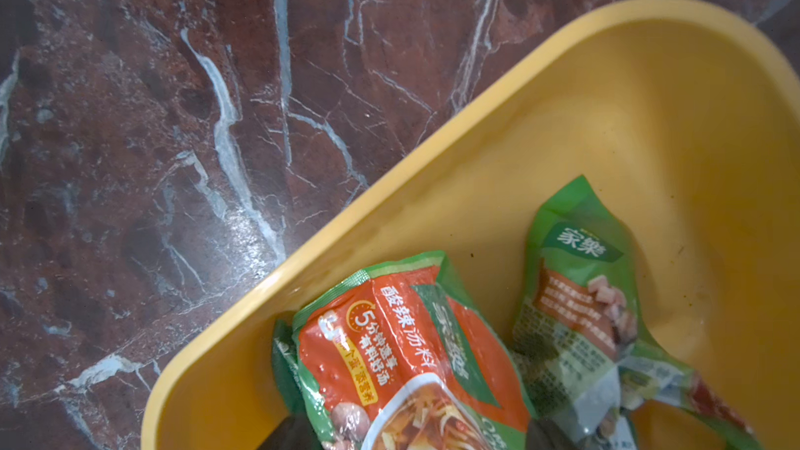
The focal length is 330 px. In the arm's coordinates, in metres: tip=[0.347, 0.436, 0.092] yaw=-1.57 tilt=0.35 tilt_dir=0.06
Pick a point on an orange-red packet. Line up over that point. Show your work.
Orange-red packet: at (413, 378)
Spot straight below the gripper: (420, 350)
Offset right in the image ≈ -0.004 m
Offset up in the image ≈ -0.018 m
Image right, in the arm's axes = (cos(yaw), sin(yaw)) = (cos(-1.57), sin(-1.57)) = (0.001, -1.000)
Image up, in the arm's axes = (-sin(yaw), cos(yaw)) = (1.000, 0.001)
Move = offset right × image right + offset up × image up = -0.004 × (0.001, -1.000) + (-0.018) × (1.000, 0.001) = (-0.018, 0.004) m
Goal = tip + move = (0.347, 0.436) + (-0.018, 0.004) = (0.329, 0.440) m
Distance to move = √((-0.018)² + 0.004²) = 0.018 m
Lined up before the move (within 0.02 m)? 0.018 < 0.02, so yes
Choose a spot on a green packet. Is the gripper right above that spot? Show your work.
Green packet: at (578, 301)
Spot straight below the gripper: (420, 350)
Offset right in the image ≈ 0.061 m
Offset up in the image ≈ 0.025 m
Image right, in the arm's axes = (cos(yaw), sin(yaw)) = (cos(-1.57), sin(-1.57)) = (0.001, -1.000)
Image up, in the arm's axes = (-sin(yaw), cos(yaw)) = (1.000, 0.001)
Move = offset right × image right + offset up × image up = 0.061 × (0.001, -1.000) + 0.025 × (1.000, 0.001) = (0.025, -0.061) m
Goal = tip + move = (0.347, 0.436) + (0.025, -0.061) = (0.372, 0.375) m
Distance to move = √(0.025² + (-0.061)²) = 0.066 m
Lined up (within 0.02 m)? 0.066 ≥ 0.02, so no
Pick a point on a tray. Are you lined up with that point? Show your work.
Tray: at (670, 111)
Spot straight below the gripper: (420, 350)
Offset right in the image ≈ 0.091 m
Offset up in the image ≈ 0.092 m
Image right, in the arm's axes = (cos(yaw), sin(yaw)) = (cos(-1.57), sin(-1.57)) = (0.001, -1.000)
Image up, in the arm's axes = (-sin(yaw), cos(yaw)) = (1.000, 0.001)
Move = offset right × image right + offset up × image up = 0.091 × (0.001, -1.000) + 0.092 × (1.000, 0.001) = (0.092, -0.091) m
Goal = tip + move = (0.347, 0.436) + (0.092, -0.091) = (0.439, 0.345) m
Distance to move = √(0.092² + (-0.091)²) = 0.129 m
Lined up (within 0.02 m)? 0.129 ≥ 0.02, so no
